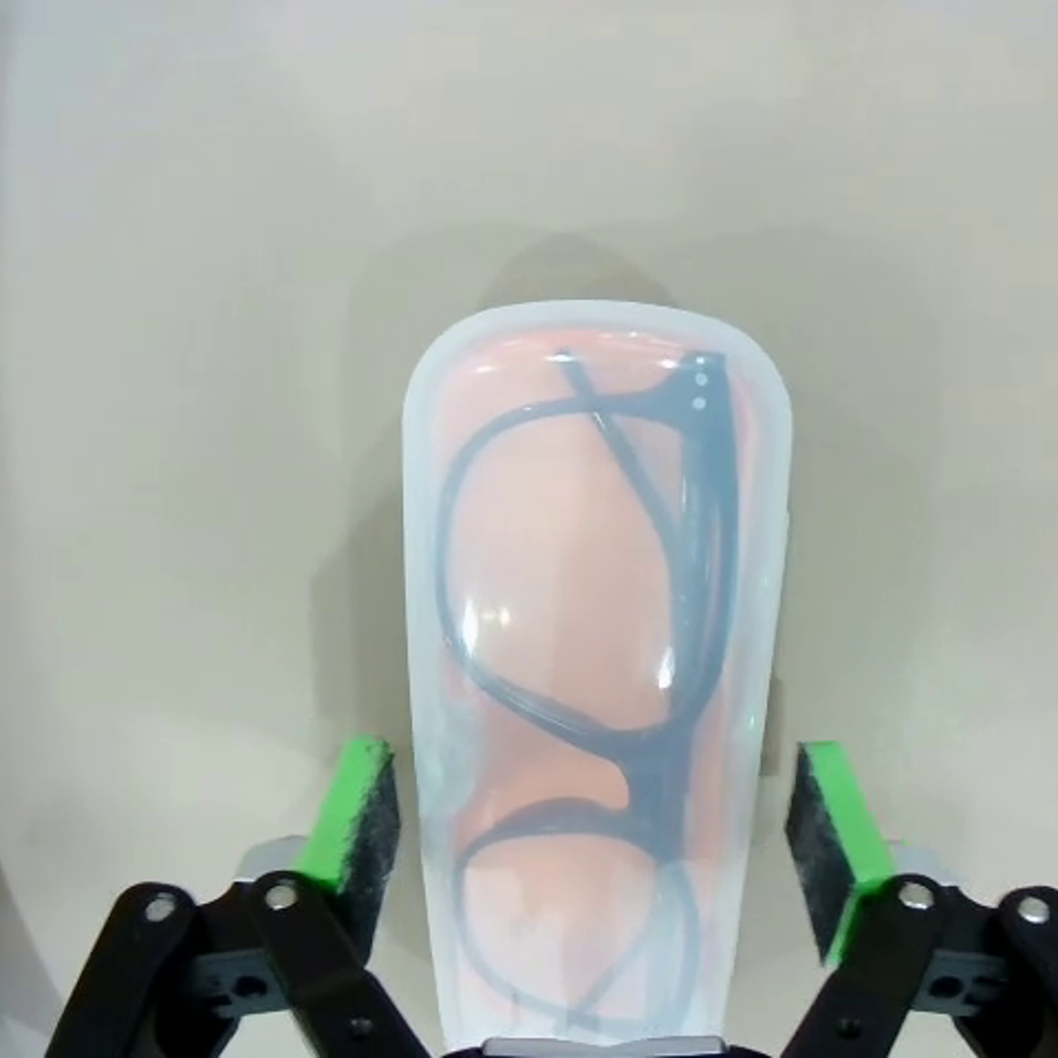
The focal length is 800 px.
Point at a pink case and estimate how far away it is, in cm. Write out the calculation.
Location: (587, 664)
Edges: (408, 672), (770, 672)
Apparent span = 770 - 408 = 362 px
Real span ≈ 7.1 cm
Depth = focal length × real span / apparent span = 800 × 7.1 / 362 = 15.7 cm
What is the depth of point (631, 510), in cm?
14.0
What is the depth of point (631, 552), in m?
0.142
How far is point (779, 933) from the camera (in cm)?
18.2
